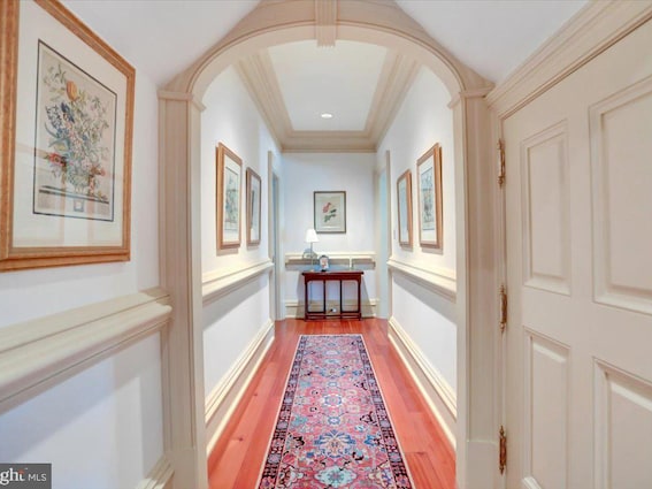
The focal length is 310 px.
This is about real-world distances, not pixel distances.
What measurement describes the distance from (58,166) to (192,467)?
1.31 meters

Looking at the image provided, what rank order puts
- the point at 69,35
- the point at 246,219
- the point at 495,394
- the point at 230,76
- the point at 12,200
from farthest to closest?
the point at 246,219 → the point at 230,76 → the point at 495,394 → the point at 69,35 → the point at 12,200

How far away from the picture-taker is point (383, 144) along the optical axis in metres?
4.12

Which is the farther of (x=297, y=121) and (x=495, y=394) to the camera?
(x=297, y=121)

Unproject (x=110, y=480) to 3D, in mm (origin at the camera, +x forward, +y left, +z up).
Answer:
(1051, 691, -762)

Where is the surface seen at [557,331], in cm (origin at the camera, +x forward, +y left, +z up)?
(101, -77, -29)

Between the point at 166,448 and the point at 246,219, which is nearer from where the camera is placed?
the point at 166,448

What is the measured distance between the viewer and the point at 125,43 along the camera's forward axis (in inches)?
43.5

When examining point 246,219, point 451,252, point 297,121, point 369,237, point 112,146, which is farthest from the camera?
point 369,237

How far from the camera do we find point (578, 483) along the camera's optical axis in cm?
93

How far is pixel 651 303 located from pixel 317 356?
9.31 ft

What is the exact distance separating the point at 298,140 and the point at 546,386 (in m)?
4.25

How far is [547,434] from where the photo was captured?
106 centimetres

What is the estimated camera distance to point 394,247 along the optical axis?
365 cm

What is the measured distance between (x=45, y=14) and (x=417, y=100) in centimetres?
229

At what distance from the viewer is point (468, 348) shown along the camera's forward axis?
1.36 meters

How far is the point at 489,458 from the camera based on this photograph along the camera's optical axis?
1.35 m

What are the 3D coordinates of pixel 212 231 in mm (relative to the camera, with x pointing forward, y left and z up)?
(2034, 716, 80)

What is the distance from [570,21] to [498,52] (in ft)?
1.06

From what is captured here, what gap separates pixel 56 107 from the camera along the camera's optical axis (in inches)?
33.4

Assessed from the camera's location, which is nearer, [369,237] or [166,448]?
[166,448]

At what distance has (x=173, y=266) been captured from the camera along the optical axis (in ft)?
4.58

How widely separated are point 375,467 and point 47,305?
1622mm
